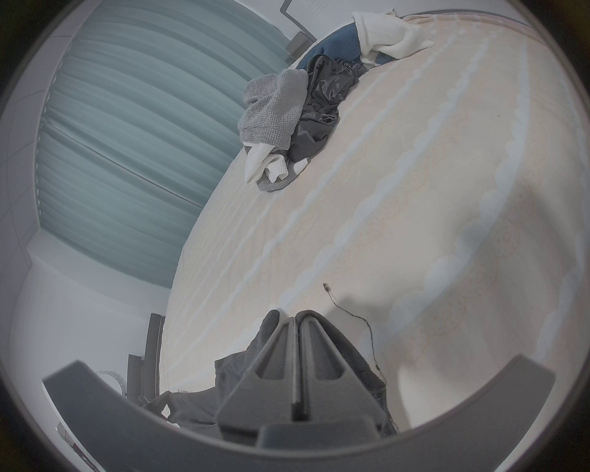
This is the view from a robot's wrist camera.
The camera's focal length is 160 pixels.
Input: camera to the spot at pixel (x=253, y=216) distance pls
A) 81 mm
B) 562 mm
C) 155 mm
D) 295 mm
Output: D
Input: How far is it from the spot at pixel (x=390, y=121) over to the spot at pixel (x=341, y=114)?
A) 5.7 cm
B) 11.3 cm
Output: B
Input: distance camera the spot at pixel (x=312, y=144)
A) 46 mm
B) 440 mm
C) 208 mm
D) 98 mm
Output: C
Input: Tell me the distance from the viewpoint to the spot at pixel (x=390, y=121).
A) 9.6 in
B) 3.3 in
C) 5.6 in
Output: C
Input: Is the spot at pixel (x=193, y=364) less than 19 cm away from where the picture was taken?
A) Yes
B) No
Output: B
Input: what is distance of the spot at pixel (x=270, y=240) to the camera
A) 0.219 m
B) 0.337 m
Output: A
